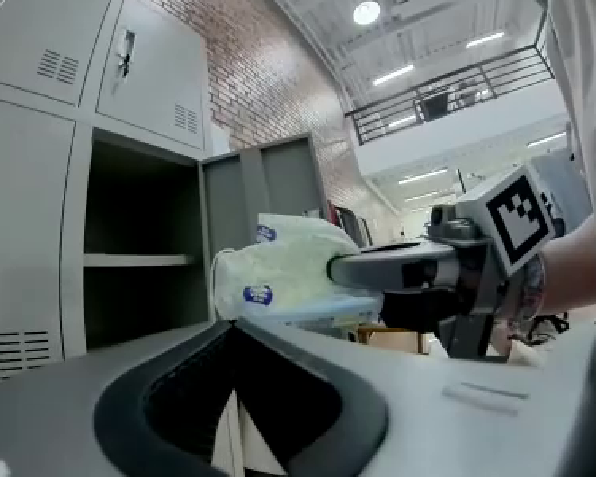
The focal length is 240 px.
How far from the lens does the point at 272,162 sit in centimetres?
48.0

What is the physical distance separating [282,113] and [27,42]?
201.4 cm

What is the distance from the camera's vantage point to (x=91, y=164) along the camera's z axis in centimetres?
36.2

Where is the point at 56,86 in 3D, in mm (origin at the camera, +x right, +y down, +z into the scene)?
(-366, -241, 205)

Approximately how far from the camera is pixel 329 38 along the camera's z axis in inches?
155.53

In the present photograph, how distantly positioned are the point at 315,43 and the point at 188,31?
4.607 meters

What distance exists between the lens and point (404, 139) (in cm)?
424.1

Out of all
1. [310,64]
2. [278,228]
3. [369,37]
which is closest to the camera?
[278,228]

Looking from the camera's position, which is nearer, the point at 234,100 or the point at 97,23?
the point at 97,23

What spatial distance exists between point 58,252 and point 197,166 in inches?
13.59

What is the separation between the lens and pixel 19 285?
165 millimetres

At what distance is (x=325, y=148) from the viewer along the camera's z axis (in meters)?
2.852

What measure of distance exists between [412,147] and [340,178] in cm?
200.6

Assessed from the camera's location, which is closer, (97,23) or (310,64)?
(97,23)

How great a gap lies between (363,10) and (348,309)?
16.789 ft

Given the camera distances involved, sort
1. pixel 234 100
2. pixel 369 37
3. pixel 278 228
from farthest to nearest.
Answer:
pixel 369 37 → pixel 234 100 → pixel 278 228

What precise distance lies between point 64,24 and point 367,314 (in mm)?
647

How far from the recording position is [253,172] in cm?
47.0

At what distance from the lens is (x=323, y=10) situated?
329.2cm

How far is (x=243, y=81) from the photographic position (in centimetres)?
151.2

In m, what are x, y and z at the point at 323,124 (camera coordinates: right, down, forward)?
(0.391, -1.483, 3.037)

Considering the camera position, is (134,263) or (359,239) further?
(359,239)

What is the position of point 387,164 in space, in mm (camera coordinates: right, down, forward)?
(1664, -1299, 4343)
